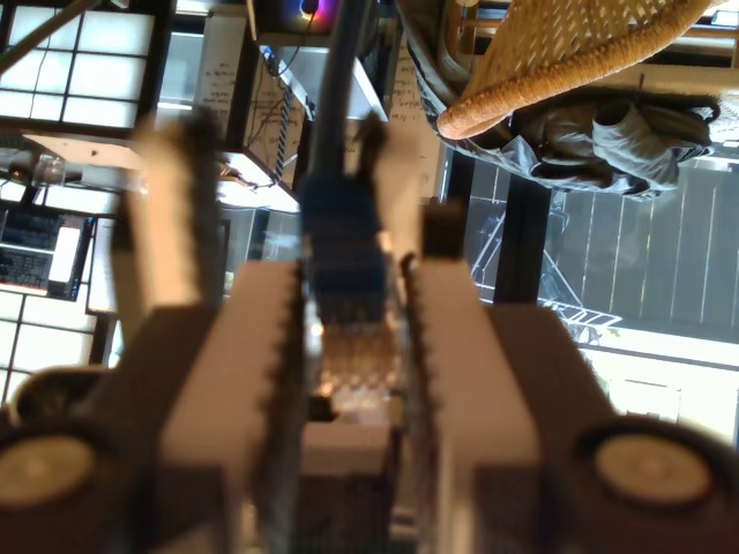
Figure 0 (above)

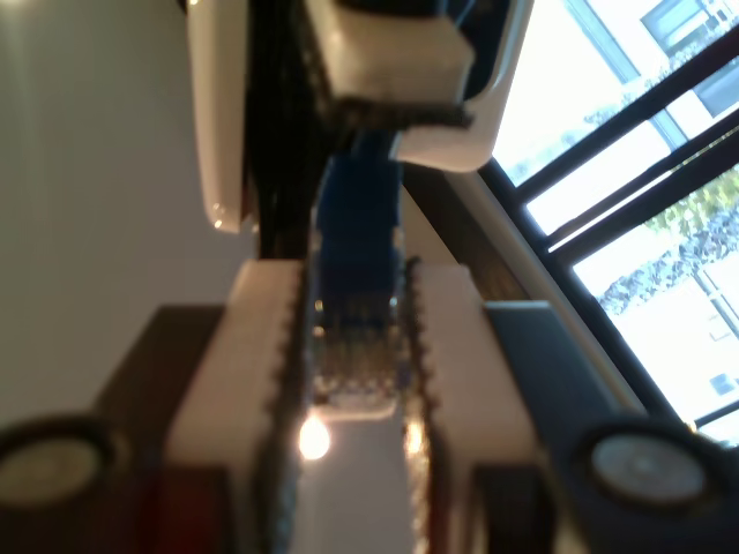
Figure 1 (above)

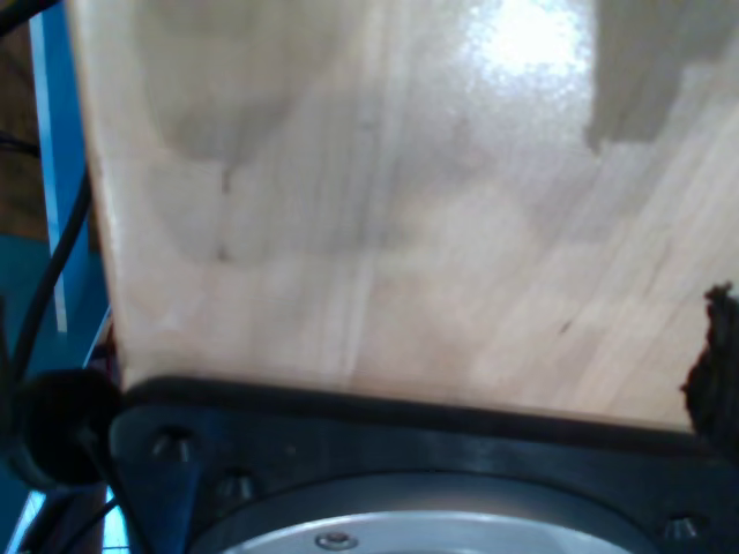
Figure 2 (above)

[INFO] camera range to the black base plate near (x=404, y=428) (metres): 0.14
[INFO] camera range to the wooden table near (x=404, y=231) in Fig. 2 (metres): 0.12
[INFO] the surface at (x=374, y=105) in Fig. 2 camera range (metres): 0.10
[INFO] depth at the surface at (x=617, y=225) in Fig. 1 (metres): 2.44
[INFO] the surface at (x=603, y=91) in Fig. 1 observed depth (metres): 2.35
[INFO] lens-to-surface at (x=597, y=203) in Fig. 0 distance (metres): 3.33
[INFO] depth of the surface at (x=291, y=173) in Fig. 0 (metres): 2.29
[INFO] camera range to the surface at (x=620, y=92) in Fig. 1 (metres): 2.34
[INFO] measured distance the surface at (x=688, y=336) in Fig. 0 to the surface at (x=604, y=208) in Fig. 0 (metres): 0.69
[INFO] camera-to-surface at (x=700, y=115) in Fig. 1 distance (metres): 2.29
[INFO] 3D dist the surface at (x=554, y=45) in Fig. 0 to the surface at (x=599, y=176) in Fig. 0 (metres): 1.08
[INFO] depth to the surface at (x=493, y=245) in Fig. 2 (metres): 0.12
